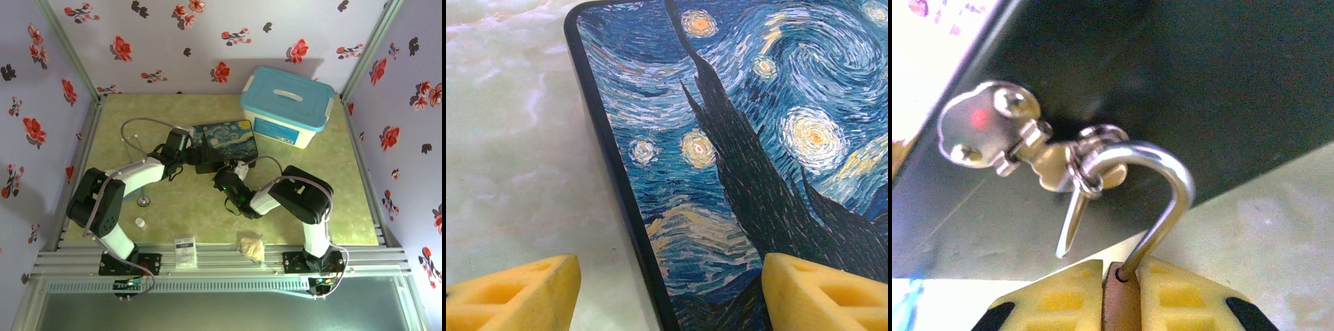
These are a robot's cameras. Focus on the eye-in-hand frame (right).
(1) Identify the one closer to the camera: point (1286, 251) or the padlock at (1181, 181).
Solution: padlock at (1181, 181)
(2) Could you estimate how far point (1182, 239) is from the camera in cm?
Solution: 9.8
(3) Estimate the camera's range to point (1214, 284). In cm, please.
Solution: 7.0
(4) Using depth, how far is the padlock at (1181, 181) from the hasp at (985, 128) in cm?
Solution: 3.8
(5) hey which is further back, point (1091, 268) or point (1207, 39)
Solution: point (1091, 268)
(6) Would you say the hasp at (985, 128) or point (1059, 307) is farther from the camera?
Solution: point (1059, 307)
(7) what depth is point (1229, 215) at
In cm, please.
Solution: 8.9
